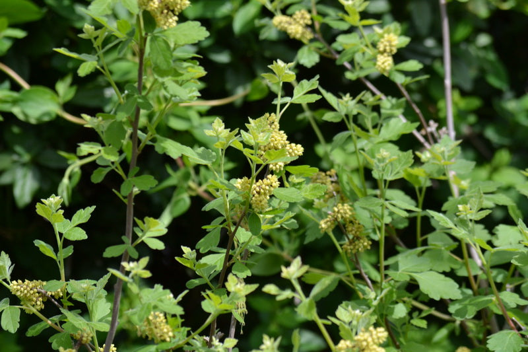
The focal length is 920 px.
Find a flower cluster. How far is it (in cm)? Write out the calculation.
Position in the image: (278, 142)
Edges: (266, 113), (286, 163)
Size in pixels = √((286 - 266)² + (163 - 113)²) = 54 px
Actual size ≈ 2.3 cm
Depth = focal length · actual size / size in pixels = 920 · 2.3 / 54 = 39.2 cm
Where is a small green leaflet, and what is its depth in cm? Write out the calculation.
Position in the image: (437, 285)
Edges: (406, 273), (461, 295)
Size in pixels = √((461 - 406)² + (295 - 273)²) = 59 px
Actual size ≈ 2.9 cm
Depth = focal length · actual size / size in pixels = 920 · 2.9 / 59 = 45.2 cm
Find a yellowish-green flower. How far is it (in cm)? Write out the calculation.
Position in the image: (295, 25)
Edges: (273, 18), (313, 34)
Size in pixels = √((313 - 273)² + (34 - 18)²) = 43 px
Actual size ≈ 2.5 cm
Depth = focal length · actual size / size in pixels = 920 · 2.5 / 43 = 53.5 cm
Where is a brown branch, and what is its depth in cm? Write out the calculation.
Position in the image: (224, 269)
Edges: (208, 346), (244, 210)
Size in pixels = √((244 - 208)² + (346 - 210)²) = 141 px
Actual size ≈ 5.8 cm
Depth = focal length · actual size / size in pixels = 920 · 5.8 / 141 = 37.8 cm
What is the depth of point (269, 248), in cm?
62.0
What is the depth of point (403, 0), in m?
0.727
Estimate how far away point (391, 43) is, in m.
0.510
